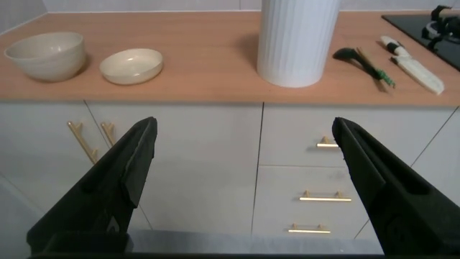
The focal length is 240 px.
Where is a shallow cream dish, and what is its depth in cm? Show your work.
Position in the image: (133, 65)
Endpoints: (100, 66), (162, 66)
Size in pixels = 162 - 100 = 62 px
True size ≈ 13.5 cm
Distance from the camera = focal length × true size / size in pixels = 240 × 13.5 / 62 = 52.3 cm
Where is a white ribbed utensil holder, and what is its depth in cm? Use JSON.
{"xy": [297, 22], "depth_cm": 38.4}
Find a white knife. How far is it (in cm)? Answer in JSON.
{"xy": [410, 65], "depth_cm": 51.5}
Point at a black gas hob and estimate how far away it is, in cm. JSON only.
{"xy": [433, 29], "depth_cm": 67.3}
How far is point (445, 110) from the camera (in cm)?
46.9
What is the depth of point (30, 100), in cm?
50.0
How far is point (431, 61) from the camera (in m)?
0.549
